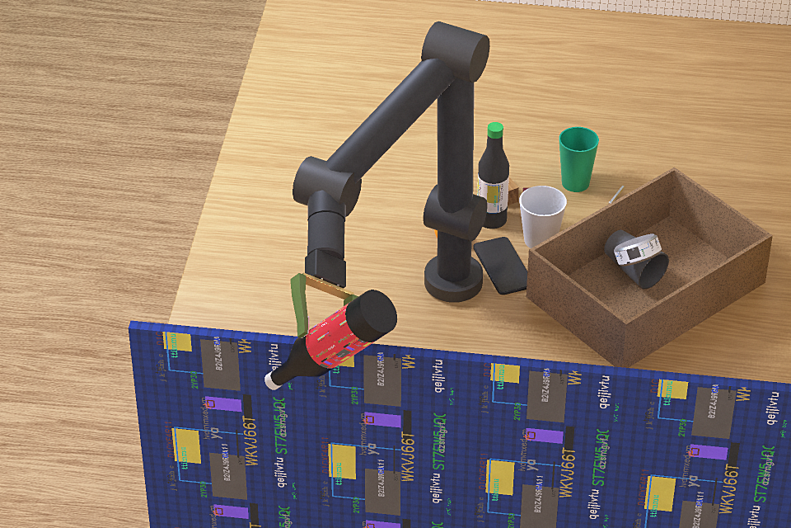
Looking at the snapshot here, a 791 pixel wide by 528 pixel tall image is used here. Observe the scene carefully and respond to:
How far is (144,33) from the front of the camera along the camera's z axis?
19.803 feet

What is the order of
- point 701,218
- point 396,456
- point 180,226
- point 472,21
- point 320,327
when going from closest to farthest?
point 320,327 < point 396,456 < point 701,218 < point 472,21 < point 180,226

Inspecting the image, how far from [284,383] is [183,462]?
393 millimetres

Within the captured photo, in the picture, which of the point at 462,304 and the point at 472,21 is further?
the point at 472,21

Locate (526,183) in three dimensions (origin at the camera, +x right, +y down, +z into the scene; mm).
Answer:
(264, -161, 4428)

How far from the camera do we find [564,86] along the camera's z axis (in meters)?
4.67

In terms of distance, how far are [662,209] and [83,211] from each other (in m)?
1.74

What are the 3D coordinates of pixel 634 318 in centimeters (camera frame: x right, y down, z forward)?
(43.0, 9.8, 396.1)

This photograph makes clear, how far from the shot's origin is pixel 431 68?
379.6 centimetres

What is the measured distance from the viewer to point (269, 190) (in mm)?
4412

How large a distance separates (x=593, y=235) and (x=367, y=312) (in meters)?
0.79

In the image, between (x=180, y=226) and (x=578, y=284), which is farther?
(x=180, y=226)

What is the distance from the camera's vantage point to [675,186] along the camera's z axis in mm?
4293

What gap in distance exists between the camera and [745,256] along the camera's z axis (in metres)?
4.11

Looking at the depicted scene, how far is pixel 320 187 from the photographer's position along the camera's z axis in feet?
12.48

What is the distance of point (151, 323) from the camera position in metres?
3.85

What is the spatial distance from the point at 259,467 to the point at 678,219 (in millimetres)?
973

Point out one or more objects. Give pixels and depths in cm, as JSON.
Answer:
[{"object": "phone", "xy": [502, 265], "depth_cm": 423.4}, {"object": "cup", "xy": [577, 157], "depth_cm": 433.5}]
